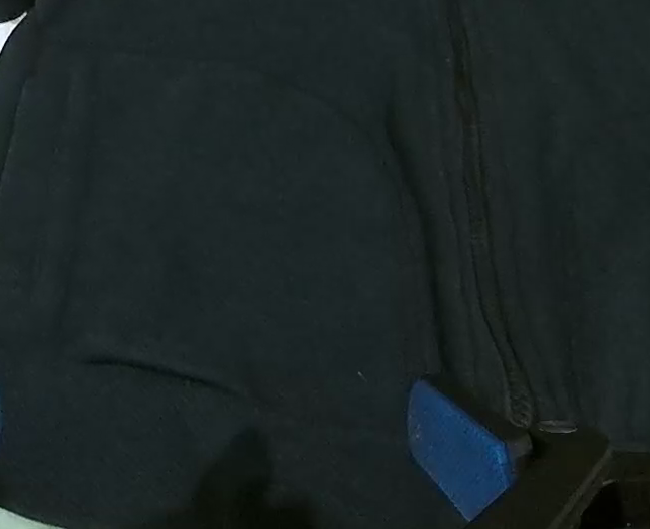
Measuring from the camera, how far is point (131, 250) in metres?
0.27

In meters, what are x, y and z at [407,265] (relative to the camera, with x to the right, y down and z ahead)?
(0.031, 0.001, 0.276)

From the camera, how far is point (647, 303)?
278mm

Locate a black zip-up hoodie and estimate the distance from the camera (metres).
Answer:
[315, 147], 0.308 metres

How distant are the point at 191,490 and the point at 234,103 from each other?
0.570 feet

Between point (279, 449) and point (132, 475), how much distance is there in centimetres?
4.6

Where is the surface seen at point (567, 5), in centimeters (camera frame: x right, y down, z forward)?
(14.4, -14.6, 39.8)

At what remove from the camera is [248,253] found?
0.889ft

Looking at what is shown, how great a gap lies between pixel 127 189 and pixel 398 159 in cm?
11.2

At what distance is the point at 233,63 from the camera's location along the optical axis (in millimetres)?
337

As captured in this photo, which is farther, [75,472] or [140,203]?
[140,203]

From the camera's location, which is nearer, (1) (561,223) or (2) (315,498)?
(2) (315,498)

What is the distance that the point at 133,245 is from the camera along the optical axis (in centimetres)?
26.7

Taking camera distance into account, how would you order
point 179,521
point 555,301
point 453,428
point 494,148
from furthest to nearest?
point 494,148 > point 555,301 > point 179,521 > point 453,428

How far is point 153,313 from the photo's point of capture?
0.25 meters

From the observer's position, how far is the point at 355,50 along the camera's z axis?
13.85 inches

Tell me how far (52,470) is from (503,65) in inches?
10.94

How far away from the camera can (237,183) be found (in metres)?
0.29
